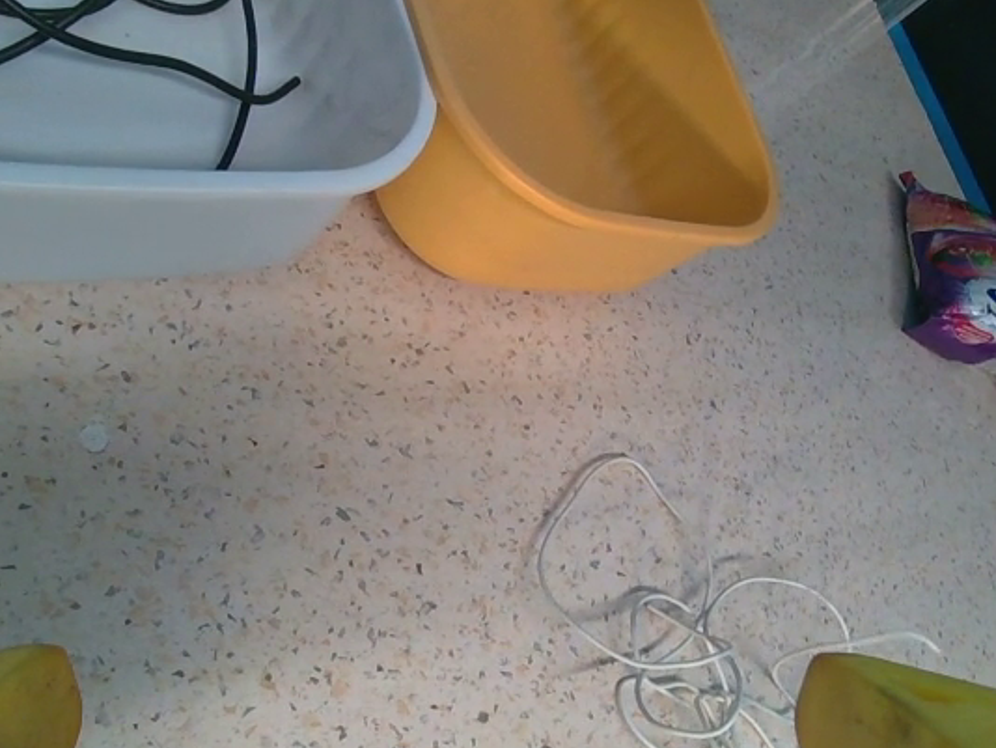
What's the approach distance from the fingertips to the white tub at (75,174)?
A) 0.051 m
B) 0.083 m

B

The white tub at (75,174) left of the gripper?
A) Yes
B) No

A

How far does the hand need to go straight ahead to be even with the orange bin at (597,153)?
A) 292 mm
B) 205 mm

A

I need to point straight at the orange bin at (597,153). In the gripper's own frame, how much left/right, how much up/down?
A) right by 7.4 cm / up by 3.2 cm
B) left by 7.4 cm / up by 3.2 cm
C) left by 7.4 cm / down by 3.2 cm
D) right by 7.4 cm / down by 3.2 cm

A

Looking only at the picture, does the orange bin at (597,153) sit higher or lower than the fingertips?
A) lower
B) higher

B

